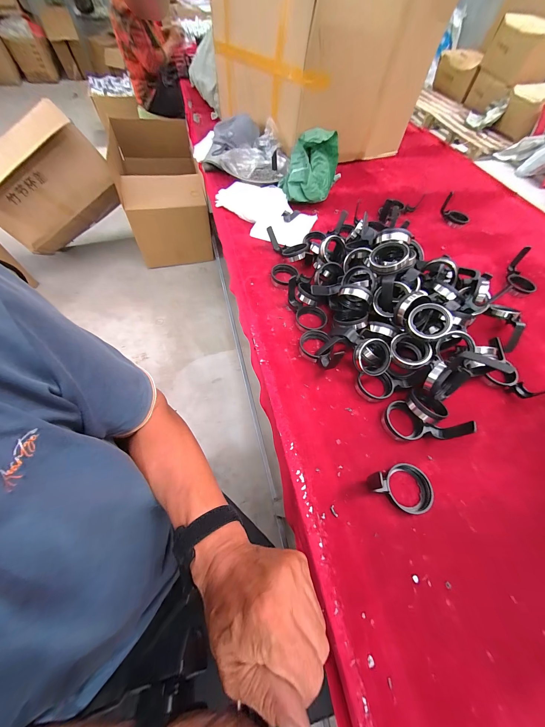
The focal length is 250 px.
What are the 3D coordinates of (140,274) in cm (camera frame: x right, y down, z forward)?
(-81.0, -54.4, 150.0)

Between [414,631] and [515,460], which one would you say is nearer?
[414,631]

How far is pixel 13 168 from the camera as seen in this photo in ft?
3.634

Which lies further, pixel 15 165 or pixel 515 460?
pixel 15 165

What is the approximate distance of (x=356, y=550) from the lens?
0.357 m

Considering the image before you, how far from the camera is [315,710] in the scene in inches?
12.57

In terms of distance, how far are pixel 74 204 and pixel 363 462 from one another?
1.628 meters

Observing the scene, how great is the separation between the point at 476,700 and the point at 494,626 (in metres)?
0.081

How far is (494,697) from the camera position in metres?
0.287

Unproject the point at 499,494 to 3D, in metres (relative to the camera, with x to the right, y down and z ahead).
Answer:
(0.377, 0.217, 0.406)

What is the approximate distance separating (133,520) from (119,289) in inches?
57.66

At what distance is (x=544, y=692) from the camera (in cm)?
29.3

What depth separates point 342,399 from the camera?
1.537ft

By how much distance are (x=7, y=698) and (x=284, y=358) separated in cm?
47.1

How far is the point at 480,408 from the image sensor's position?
48.4 centimetres

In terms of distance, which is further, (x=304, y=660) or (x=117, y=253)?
(x=117, y=253)

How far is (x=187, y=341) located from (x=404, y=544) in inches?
48.40

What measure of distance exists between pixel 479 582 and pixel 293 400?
1.204 ft

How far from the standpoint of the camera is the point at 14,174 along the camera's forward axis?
3.622ft

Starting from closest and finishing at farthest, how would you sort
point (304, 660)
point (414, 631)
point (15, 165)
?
point (304, 660)
point (414, 631)
point (15, 165)

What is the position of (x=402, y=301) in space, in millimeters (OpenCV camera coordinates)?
(248, -119, 468)

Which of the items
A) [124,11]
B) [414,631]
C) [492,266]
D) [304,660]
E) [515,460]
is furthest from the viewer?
[124,11]

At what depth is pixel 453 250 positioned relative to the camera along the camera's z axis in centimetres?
77.0
